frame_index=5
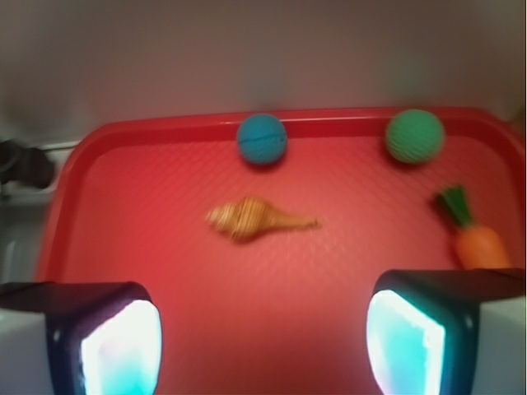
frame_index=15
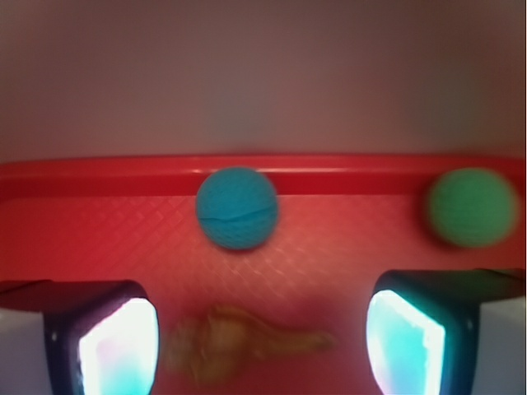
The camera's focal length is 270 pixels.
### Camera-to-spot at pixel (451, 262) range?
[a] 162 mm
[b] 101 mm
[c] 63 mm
a

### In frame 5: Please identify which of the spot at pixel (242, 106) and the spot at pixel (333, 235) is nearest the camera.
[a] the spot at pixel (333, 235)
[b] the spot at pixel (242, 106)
a

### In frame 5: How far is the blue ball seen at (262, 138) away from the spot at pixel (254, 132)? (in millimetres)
8 mm.

